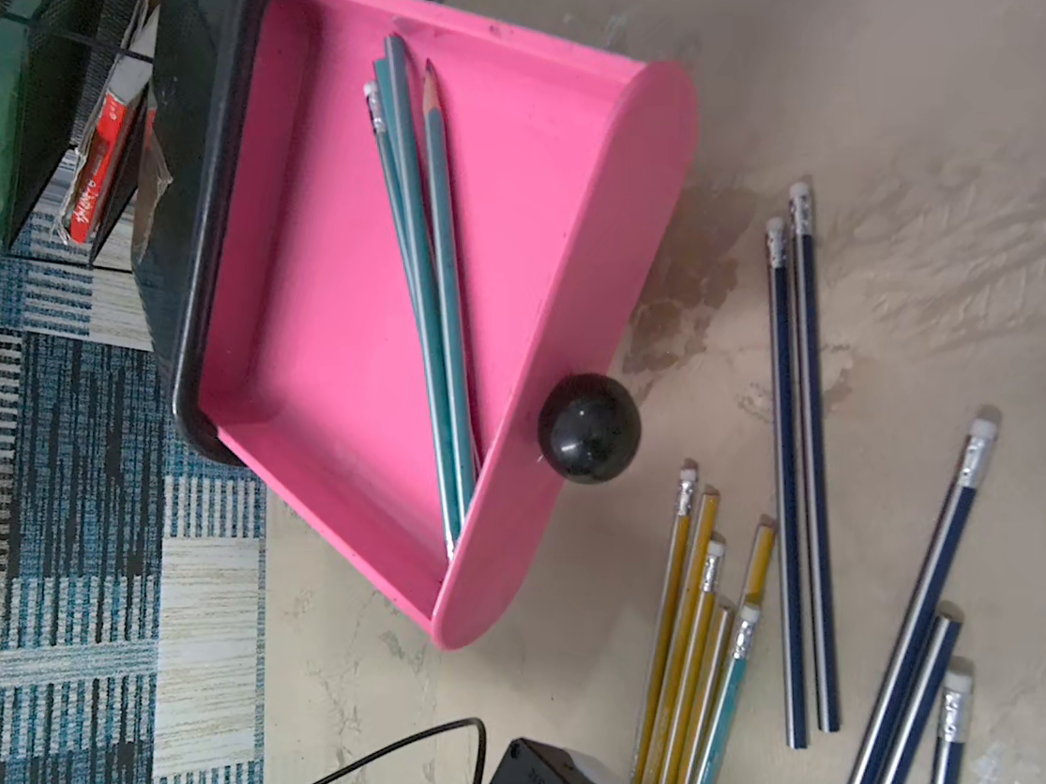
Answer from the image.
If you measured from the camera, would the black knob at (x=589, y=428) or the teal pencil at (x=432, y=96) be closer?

the black knob

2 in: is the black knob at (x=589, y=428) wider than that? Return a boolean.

false

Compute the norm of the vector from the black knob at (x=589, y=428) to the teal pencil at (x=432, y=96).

~0.134 m

